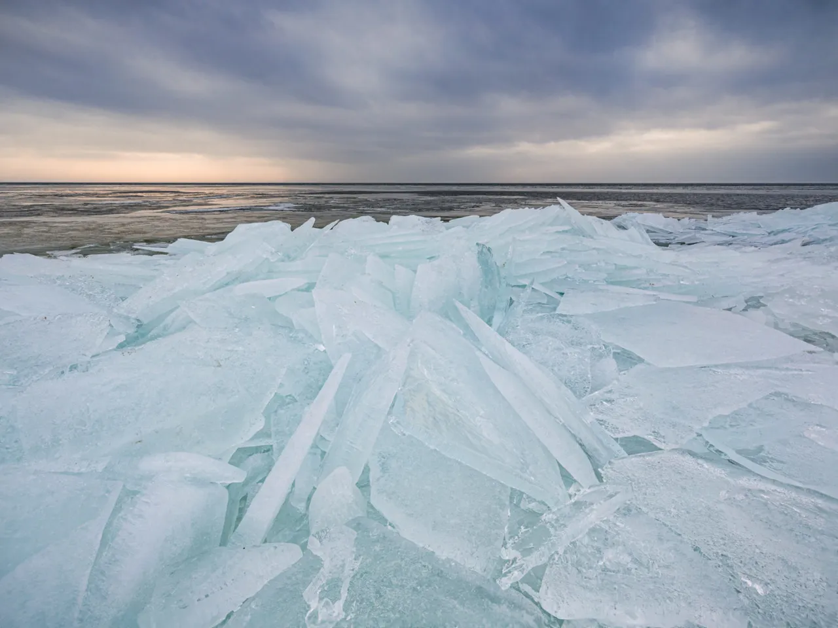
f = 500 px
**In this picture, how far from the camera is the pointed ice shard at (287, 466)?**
1.21m

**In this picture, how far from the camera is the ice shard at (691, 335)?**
1.78m

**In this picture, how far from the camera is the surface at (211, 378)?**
1.49m

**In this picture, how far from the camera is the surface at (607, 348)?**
1.87m

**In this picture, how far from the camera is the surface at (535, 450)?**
1.26m

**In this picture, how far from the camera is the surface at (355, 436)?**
1.31m

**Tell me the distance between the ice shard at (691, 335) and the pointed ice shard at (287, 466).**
1.44m

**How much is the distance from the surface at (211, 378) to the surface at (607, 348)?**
1.38m

